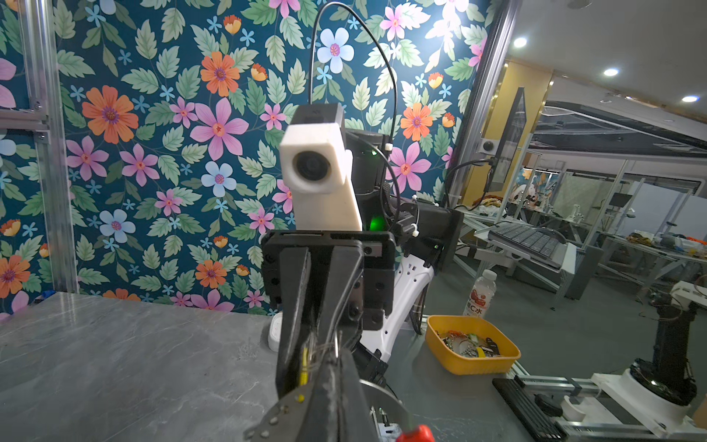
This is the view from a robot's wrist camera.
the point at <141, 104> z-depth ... 596 millimetres
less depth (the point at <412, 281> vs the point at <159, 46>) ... The point at <412, 281>
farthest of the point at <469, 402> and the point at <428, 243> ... The point at <469, 402>
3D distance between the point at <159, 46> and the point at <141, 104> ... 134 millimetres
